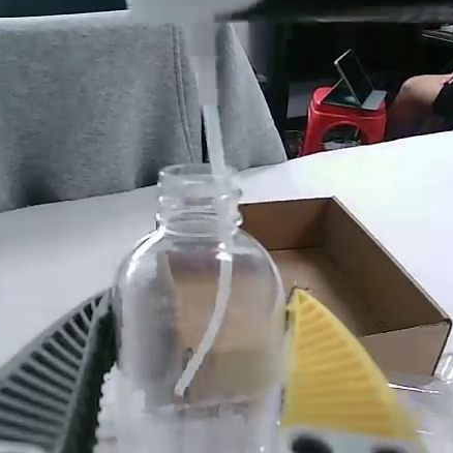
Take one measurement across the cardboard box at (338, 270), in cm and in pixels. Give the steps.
Actual size: about 17.3 cm
Opposite edges: (272, 201), (434, 370)
Size in pixels = sqrt((434 - 272)^2 + (370 - 201)^2) = 234 px
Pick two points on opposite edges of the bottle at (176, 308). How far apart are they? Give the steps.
Actual size: about 4.1 cm
Opposite edges: (113, 308), (283, 308)
Size in pixels = 283 - 113 = 170 px
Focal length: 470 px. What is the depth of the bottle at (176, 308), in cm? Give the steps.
Distance = focal length * actual size / size in pixels = 470 * 4.1 / 170 = 11.3 cm
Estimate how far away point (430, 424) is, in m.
0.267
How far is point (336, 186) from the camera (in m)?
0.519
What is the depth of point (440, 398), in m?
0.281
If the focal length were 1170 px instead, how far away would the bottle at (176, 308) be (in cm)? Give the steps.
Distance = focal length * actual size / size in pixels = 1170 * 4.1 / 170 = 28.2 cm
